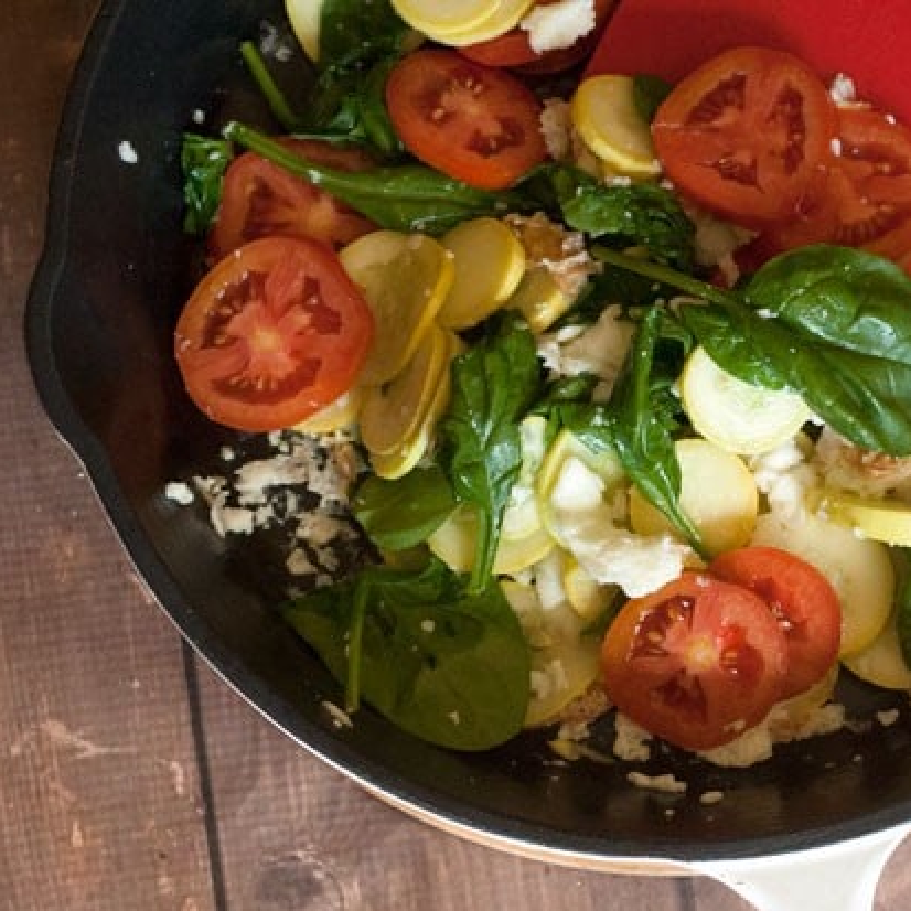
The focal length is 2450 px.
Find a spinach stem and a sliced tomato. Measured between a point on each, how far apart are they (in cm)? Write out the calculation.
Spinach stem: at (658, 272), depth ≈ 53.7 cm
Sliced tomato: at (272, 334), depth ≈ 54.6 cm
Offset in the image plane ≈ 8.6 cm
Depth offset = 54.6 − 53.7 = 0.9 cm
Distance = √(offset in the image plane² + depth offset²) = √(8.6² + 0.9²) = 8.6 cm
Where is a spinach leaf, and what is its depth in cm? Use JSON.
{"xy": [830, 338], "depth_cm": 52.6}
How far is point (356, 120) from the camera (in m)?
0.568
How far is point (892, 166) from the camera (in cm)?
55.7
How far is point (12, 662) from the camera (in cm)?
58.5
